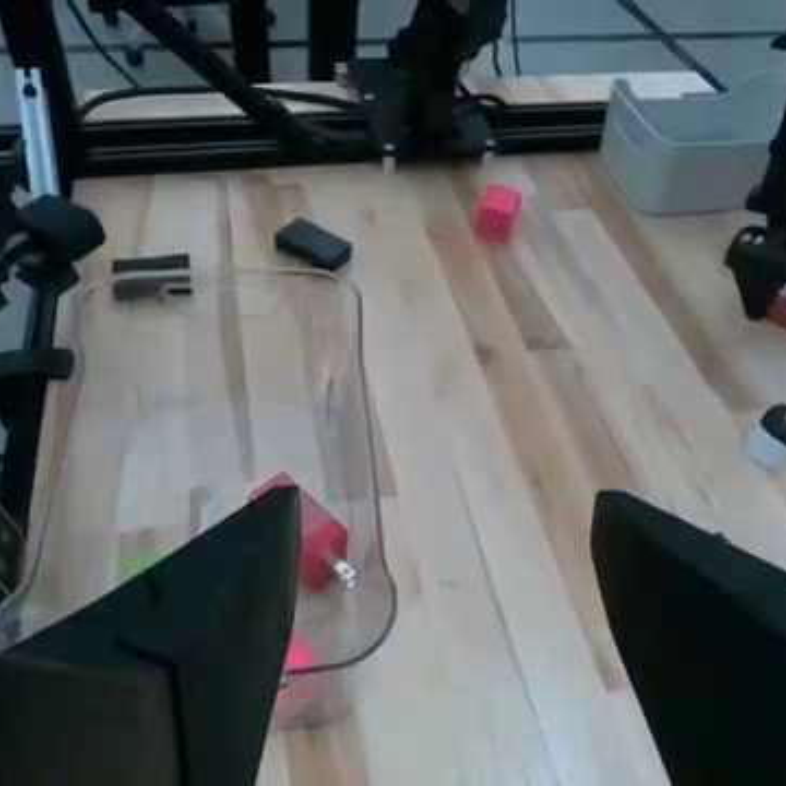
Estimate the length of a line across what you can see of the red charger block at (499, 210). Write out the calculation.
Real size ≈ 5.2 cm
Opposite edges: (491, 239), (506, 186)
Apparent size = √((506 - 491)² + (239 - 186)²) = 55 px
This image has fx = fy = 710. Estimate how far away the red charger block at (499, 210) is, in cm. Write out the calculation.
Distance = focal length · real size / apparent size = 710 · 5.2 / 55 = 67.1 cm
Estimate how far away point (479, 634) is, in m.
0.410
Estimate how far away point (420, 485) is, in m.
0.477
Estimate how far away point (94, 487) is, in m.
0.459
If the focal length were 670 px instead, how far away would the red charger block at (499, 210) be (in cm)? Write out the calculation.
Distance = focal length · real size / apparent size = 670 · 5.2 / 55 = 63.3 cm
